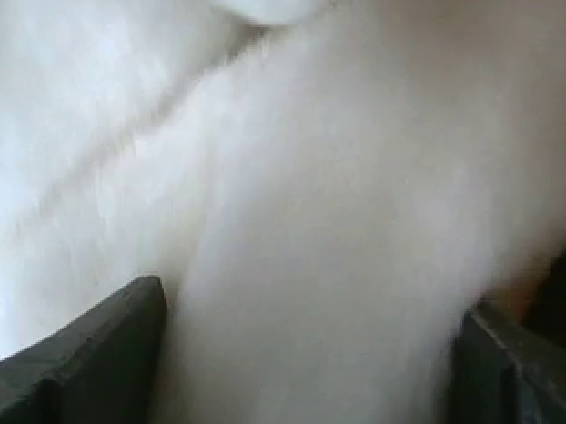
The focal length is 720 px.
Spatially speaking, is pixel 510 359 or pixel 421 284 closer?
pixel 510 359

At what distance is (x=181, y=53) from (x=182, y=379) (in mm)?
70

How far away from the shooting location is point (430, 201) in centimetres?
12.2

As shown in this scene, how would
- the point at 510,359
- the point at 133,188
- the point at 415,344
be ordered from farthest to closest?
the point at 133,188
the point at 415,344
the point at 510,359

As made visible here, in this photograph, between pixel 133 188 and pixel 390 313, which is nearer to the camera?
pixel 390 313

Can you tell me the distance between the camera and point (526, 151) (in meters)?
0.12

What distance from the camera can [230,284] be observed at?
0.426 feet

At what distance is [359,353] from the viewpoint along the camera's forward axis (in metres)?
0.12

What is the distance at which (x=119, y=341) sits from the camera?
0.388 ft

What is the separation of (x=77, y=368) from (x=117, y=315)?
0.079ft

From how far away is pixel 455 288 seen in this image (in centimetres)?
11.9

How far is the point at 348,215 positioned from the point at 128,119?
61 millimetres

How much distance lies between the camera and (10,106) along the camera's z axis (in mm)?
170

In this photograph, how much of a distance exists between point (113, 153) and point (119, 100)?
12 millimetres

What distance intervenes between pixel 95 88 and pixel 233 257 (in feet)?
0.19

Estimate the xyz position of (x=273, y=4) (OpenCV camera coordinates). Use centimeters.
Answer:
(-0.2, -4.2, 14.3)

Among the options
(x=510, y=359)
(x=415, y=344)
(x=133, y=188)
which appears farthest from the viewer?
(x=133, y=188)

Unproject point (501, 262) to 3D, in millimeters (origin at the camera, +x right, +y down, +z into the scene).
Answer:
(37, 9, 120)

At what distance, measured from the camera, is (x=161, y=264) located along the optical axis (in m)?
0.15

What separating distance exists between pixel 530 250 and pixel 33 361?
8.1 cm

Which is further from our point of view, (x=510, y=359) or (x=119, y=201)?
(x=119, y=201)

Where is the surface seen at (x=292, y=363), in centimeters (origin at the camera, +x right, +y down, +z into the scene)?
(0.2, 2.6, 12.2)

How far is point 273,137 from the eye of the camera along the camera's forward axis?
0.14m
